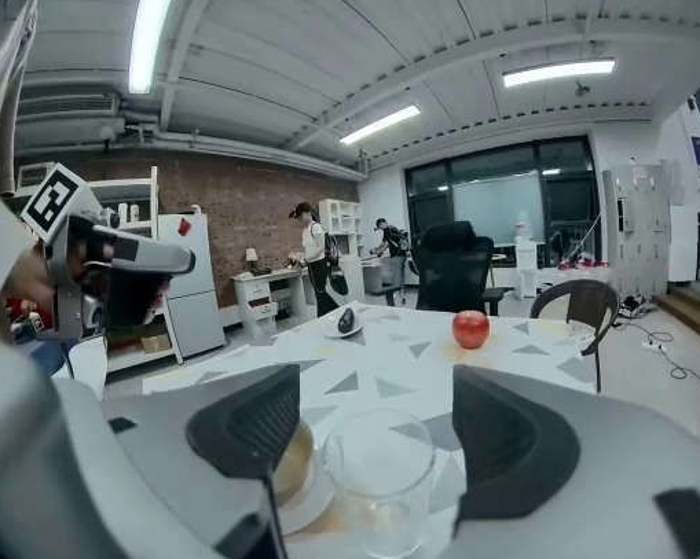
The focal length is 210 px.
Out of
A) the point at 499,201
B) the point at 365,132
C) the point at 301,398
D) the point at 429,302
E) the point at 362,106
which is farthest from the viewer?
the point at 499,201

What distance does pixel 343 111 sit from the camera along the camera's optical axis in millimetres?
2222

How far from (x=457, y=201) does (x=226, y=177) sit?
13.083ft

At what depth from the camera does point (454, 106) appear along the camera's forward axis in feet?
7.174

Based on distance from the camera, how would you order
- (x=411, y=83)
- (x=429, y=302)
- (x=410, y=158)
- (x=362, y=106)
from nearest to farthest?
(x=429, y=302) → (x=411, y=83) → (x=362, y=106) → (x=410, y=158)

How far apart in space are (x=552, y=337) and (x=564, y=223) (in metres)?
3.734

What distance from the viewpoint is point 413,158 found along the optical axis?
361.7 centimetres

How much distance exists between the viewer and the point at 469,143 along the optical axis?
2864 millimetres

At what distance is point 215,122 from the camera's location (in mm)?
2238

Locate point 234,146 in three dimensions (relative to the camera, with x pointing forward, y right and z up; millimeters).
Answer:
(2379, -1625, 1787)

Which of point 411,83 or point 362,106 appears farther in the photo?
point 362,106

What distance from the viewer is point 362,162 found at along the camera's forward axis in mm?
4155

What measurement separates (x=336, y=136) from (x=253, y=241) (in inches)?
85.71

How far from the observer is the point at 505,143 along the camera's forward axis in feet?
8.640

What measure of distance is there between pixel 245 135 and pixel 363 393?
12.591 ft

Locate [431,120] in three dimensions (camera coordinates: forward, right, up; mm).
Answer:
(2602, 1234, 2520)

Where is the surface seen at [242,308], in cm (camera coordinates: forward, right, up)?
(272.1, -146.8, -40.2)

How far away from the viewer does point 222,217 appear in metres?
2.695

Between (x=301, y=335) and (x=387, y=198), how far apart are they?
13.734ft

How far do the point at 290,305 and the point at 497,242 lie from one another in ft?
12.349

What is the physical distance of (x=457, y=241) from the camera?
3.852 ft

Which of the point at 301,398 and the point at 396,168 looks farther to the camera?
the point at 396,168

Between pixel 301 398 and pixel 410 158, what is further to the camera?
pixel 410 158
